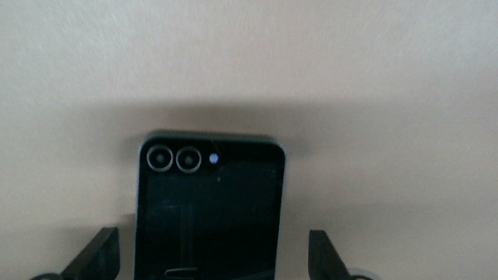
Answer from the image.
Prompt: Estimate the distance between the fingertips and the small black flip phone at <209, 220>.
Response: 0.9cm

